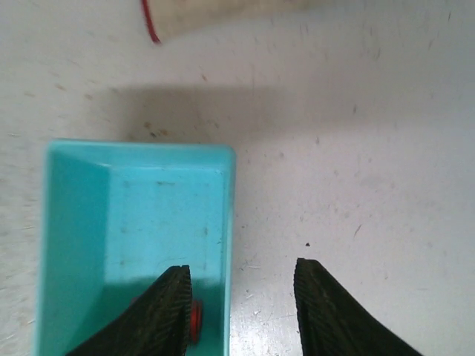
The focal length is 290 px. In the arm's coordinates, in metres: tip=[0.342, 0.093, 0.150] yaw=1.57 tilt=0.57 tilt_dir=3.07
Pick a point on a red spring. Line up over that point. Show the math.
Red spring: pixel (197, 307)
Spot straight below the gripper: (232, 235)
Error right in the picture: about -0.026 m
Error up in the picture: about -0.050 m
Picture right, in the arm's axes = (cos(yaw), sin(yaw)) = (cos(1.57), sin(1.57)) = (0.001, 1.000)
Picture up, in the arm's axes = (-sin(yaw), cos(yaw)) = (-1.000, 0.001)
Move = error right * picture right + error up * picture up = -0.026 * (0.001, 1.000) + (-0.050) * (-1.000, 0.001) = (0.050, -0.026) m
Goal = tip + move = (0.342, 0.093) + (0.050, -0.026) = (0.392, 0.067) m
Length of the move = sqrt(0.050^2 + (-0.026)^2) = 0.056 m
Lined up to begin with (within 0.02 m)? 0.056 >= 0.02, so no
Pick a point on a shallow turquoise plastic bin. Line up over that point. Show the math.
Shallow turquoise plastic bin: pixel (134, 211)
Spot straight below the gripper: (232, 235)
Error right in the picture: about -0.077 m
Error up in the picture: about 0.020 m
Picture right, in the arm's axes = (cos(yaw), sin(yaw)) = (cos(1.57), sin(1.57)) = (0.001, 1.000)
Picture up, in the arm's axes = (-sin(yaw), cos(yaw)) = (-1.000, 0.001)
Move = error right * picture right + error up * picture up = -0.077 * (0.001, 1.000) + 0.020 * (-1.000, 0.001) = (-0.020, -0.077) m
Goal = tip + move = (0.342, 0.093) + (-0.020, -0.077) = (0.322, 0.016) m
Length of the move = sqrt((-0.020)^2 + (-0.077)^2) = 0.080 m
Lined up to begin with (within 0.02 m)? 0.080 >= 0.02, so no
